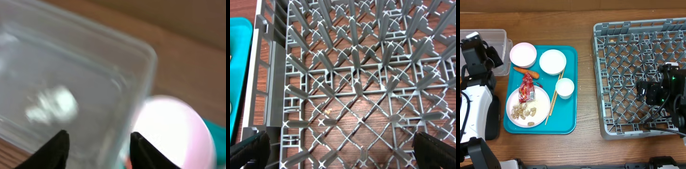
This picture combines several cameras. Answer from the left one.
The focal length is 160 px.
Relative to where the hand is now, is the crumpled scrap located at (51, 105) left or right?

left

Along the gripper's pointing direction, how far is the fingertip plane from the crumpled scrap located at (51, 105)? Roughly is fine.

16 centimeters

